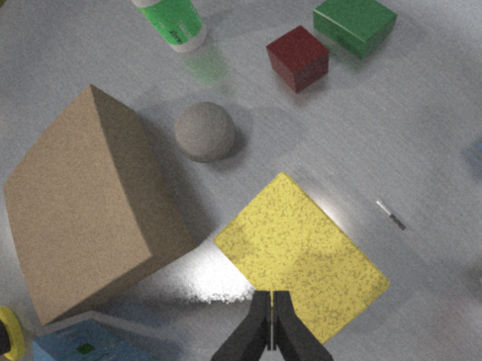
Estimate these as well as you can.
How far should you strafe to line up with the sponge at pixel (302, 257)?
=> Right 0.8 inches.
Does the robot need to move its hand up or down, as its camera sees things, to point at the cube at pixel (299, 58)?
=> Up.
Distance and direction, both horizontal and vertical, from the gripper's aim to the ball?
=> Left 1.9 inches; up 3.2 inches.
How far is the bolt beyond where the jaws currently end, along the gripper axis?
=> 3.0 inches.
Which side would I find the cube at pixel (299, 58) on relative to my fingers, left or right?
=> Right.
